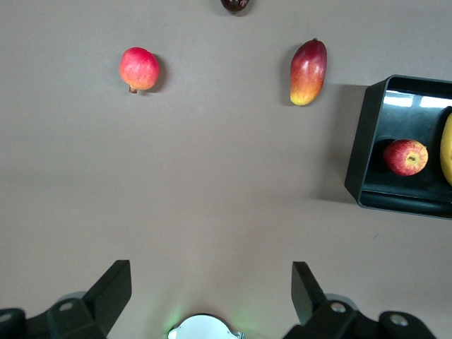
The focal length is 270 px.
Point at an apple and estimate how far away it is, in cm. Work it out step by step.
Position in the image: (405, 157)
Endpoints: (405, 139), (405, 176)
Size in the image = 176 - 139 = 37 px
Physical size ~ 7.2 cm
Depth = focal length * physical size / size in the image = 270 * 7.2 / 37 = 52.5 cm
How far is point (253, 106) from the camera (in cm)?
58.4
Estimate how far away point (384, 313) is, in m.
0.10
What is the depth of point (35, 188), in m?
0.66
